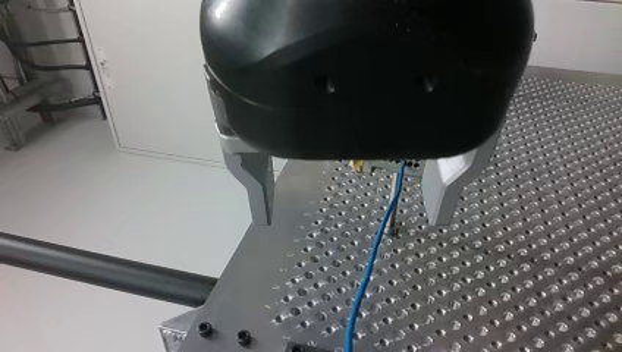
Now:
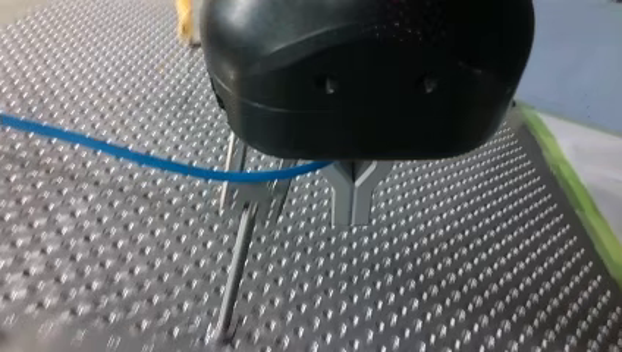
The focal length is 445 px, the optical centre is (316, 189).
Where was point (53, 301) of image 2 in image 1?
out of view
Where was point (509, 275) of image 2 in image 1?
out of view
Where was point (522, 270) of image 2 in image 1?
out of view
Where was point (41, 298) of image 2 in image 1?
out of view
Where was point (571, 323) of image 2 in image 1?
out of view
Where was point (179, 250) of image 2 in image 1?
out of view
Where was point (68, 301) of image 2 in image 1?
out of view
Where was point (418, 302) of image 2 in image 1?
out of view
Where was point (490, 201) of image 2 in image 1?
out of view
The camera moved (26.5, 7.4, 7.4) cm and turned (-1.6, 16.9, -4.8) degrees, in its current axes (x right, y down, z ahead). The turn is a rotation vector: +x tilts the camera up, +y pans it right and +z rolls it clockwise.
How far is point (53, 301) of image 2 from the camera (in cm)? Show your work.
Match in image 1: out of view, so can't triangulate
Estimated depth ≈ 27.9 cm
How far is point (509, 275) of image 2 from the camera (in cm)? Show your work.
Match in image 1: out of view, so can't triangulate
Estimated depth ≈ 41.9 cm
